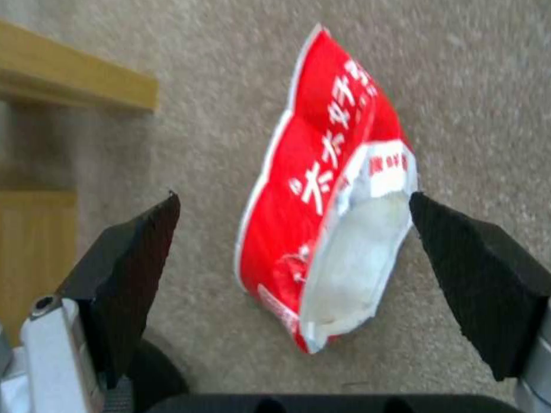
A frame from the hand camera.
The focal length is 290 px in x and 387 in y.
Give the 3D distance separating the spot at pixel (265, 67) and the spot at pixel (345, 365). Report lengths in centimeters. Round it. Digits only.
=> 19
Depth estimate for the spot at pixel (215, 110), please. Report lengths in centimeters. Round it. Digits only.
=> 28
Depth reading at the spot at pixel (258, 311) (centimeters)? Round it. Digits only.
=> 26
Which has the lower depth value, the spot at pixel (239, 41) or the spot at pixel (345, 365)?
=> spot at pixel (345, 365)
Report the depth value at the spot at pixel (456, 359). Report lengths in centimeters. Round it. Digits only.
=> 18
